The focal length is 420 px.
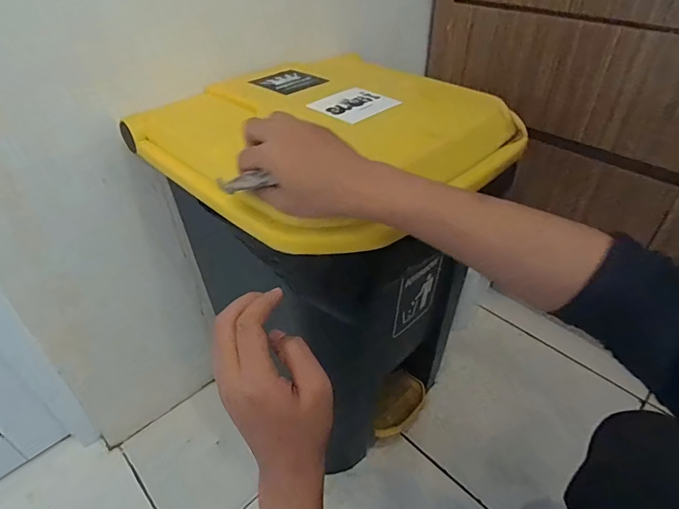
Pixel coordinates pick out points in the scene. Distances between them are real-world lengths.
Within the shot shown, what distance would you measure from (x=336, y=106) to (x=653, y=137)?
1.830ft

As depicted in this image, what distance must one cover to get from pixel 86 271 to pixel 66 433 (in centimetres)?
38.5

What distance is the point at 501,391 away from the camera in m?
0.87

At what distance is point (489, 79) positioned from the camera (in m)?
0.84

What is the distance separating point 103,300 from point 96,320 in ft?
0.12

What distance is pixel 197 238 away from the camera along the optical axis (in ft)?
2.09

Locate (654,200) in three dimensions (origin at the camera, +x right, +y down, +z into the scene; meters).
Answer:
(0.539, -0.092, 0.732)

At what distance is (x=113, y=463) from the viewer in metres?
0.77

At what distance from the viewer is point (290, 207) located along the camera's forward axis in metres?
0.34

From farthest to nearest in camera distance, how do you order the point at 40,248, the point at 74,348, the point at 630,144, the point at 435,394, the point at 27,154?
1. the point at 435,394
2. the point at 630,144
3. the point at 74,348
4. the point at 40,248
5. the point at 27,154

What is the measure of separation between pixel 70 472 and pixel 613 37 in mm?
1183

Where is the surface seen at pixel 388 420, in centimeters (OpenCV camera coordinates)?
(8.8, 29.4, 75.4)

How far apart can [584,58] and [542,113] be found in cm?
10.8

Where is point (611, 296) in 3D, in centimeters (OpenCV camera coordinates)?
(19.8, 3.0, 31.0)

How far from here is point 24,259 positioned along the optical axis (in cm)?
54.5

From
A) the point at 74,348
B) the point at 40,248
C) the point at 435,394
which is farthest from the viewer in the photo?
the point at 435,394

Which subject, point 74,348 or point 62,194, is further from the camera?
point 74,348

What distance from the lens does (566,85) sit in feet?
2.46

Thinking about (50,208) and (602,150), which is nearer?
(50,208)

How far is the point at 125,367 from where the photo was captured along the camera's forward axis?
2.411 feet

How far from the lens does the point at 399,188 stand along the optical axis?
337mm

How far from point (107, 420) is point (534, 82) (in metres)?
0.99

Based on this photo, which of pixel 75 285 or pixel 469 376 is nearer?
pixel 75 285
